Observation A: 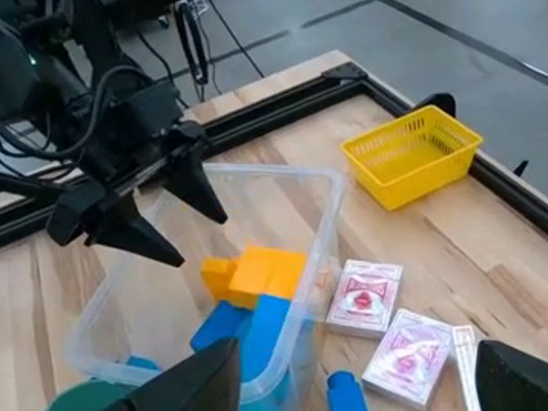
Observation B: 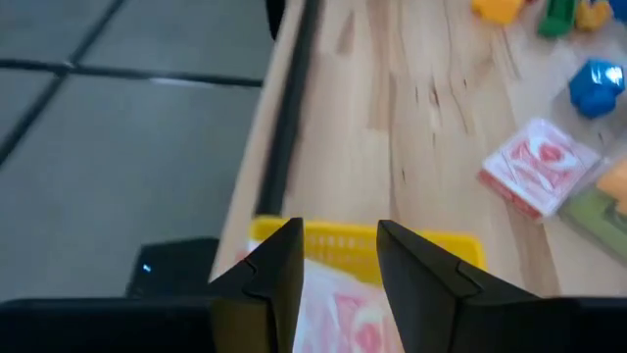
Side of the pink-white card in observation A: right.
